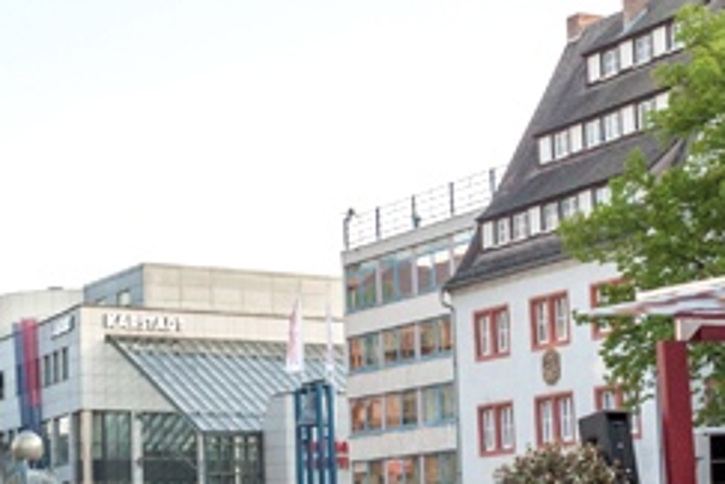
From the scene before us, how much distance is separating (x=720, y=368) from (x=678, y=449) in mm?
15371

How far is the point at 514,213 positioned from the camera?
57.7 m

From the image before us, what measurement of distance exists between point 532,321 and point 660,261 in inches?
920

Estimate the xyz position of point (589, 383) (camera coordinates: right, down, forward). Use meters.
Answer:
(5.81, 3.63, 53.42)

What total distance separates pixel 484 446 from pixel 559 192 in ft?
26.2

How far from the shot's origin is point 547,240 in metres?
55.7

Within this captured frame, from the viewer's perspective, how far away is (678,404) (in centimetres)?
1739

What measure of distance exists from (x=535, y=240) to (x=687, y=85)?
900 inches

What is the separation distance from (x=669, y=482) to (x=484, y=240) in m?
42.3

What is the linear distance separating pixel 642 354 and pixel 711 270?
5.60ft

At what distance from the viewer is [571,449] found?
28796 millimetres

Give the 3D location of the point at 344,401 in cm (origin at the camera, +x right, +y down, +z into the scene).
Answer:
(-66, 590, 7695)

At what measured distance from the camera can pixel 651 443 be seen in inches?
1973

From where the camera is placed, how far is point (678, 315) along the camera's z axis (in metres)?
17.3

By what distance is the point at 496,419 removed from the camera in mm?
58114

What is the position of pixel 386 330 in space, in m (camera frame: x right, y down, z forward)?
(0.79, 2.91, 68.78)

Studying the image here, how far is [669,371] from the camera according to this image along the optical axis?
56.5 ft

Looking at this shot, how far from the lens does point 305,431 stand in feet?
156
